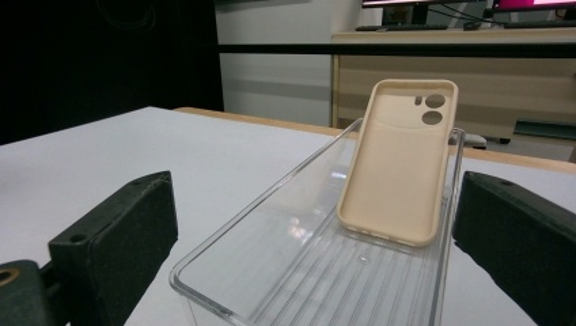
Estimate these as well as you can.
the spot at (151, 275) further from lens than the spot at (23, 171)
Reply YES or NO. NO
Tell me if the case at (397, 163) is farther away than the spot at (560, 109). Reply YES or NO. NO
What depth does the camera see the spot at (382, 147) at? 280 mm
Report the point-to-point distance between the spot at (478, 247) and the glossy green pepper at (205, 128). no glossy green pepper in view
